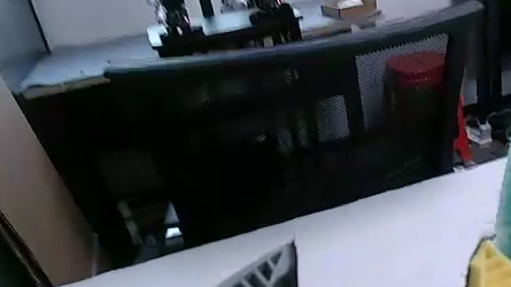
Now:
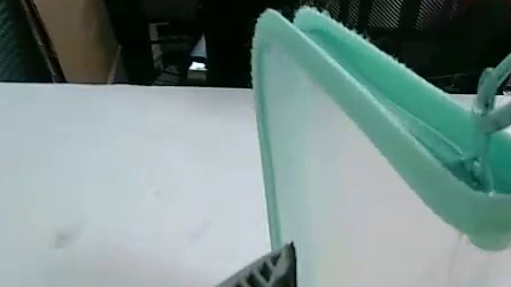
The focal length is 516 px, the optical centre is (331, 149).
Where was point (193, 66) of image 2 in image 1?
[169, 232]
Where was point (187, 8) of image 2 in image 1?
[152, 178]
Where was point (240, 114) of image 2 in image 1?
[218, 262]
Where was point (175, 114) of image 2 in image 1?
[159, 283]
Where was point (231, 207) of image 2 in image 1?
out of view
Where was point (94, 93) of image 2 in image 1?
out of view
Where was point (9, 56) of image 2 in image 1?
out of view
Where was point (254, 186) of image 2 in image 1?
out of view
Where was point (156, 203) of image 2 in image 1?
out of view
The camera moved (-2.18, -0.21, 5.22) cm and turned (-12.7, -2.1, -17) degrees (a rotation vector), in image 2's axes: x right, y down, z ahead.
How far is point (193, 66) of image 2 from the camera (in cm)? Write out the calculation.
Match in image 1: (169, 232)
Lens distortion: small
Corrected for the turn = (169, 232) rotated by (12.7, 2.1, 17) degrees = (189, 71)
Disparity in y = 71 - 66 = 5 px, too small to triangulate
Depth ≈ 81.3 cm
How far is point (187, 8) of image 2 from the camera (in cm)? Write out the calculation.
Match in image 1: (152, 178)
Lens distortion: small
Corrected for the turn = (152, 178) rotated by (12.7, 2.1, 17) degrees = (185, 13)
Disparity in y = 13 - 8 = 5 px, too small to triangulate
Depth ≈ 174.5 cm
